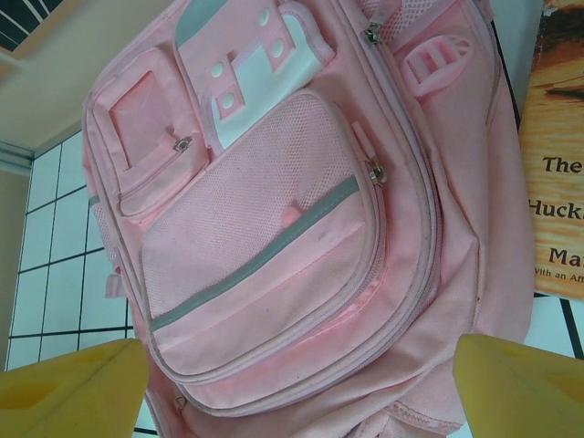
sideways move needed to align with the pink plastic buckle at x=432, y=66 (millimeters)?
Right: 76 mm

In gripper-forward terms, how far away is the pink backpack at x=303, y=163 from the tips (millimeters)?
152 mm

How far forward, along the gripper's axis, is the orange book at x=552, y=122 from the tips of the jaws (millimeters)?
132 mm

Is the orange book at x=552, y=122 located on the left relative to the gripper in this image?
No

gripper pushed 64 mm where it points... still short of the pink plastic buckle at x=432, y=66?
Yes

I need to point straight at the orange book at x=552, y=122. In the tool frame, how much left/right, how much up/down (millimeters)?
Right: 140 mm; up: 34 mm

